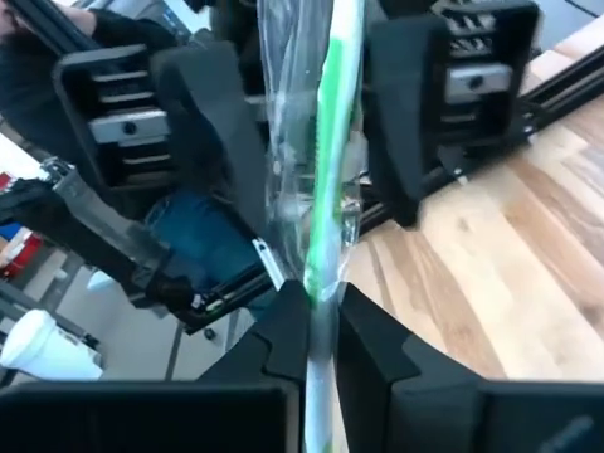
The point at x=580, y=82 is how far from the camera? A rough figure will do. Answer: 59 cm
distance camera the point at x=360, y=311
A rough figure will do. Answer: 9 cm
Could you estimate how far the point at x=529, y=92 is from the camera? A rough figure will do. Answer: 64 cm
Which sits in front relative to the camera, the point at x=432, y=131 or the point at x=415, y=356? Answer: the point at x=415, y=356
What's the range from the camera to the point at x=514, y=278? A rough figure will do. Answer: 48 cm
